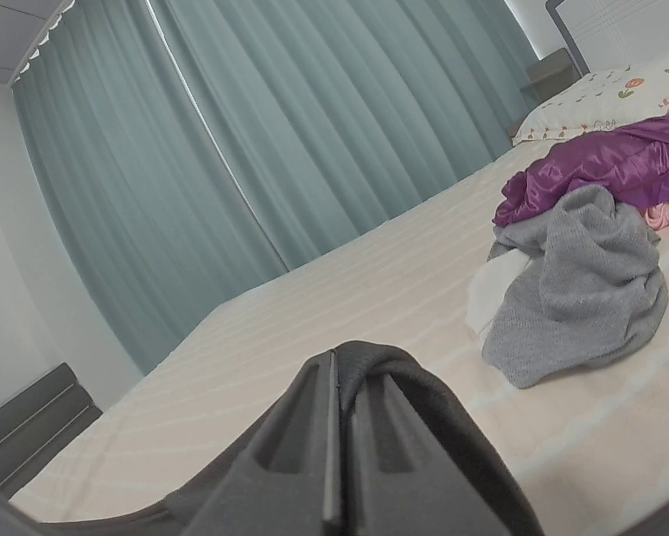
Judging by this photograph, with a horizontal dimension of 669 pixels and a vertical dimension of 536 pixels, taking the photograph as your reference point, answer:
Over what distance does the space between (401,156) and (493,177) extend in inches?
23.09

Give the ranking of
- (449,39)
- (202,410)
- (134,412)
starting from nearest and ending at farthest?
(202,410) → (134,412) → (449,39)

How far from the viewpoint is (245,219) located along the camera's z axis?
154.4 cm

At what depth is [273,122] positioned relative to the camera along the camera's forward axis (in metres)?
1.35

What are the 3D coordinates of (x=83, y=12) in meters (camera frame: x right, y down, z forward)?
(-1.840, -1.687, 1.218)

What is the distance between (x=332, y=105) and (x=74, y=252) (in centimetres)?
218.8

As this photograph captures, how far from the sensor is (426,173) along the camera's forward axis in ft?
4.41

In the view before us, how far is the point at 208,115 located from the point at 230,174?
1.124ft

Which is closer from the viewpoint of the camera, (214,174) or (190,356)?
(190,356)

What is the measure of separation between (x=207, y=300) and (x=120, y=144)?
112.0 centimetres

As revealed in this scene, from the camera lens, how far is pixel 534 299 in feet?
0.82

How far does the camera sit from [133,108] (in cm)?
141.5

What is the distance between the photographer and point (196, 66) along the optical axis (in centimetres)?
128.6

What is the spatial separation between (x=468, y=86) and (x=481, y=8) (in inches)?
17.46

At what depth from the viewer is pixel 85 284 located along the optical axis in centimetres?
194.3

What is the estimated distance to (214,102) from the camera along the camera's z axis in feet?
4.42

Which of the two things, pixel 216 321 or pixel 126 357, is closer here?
pixel 216 321

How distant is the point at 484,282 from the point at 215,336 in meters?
0.85

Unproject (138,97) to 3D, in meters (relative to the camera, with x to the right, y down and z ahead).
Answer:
(-1.187, -0.954, 1.387)

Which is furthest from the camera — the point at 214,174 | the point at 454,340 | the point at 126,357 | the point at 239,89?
the point at 126,357

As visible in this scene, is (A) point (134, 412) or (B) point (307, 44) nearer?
(A) point (134, 412)

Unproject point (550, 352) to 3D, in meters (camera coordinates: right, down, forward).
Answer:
(0.177, 0.077, 0.220)

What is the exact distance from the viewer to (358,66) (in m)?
1.20
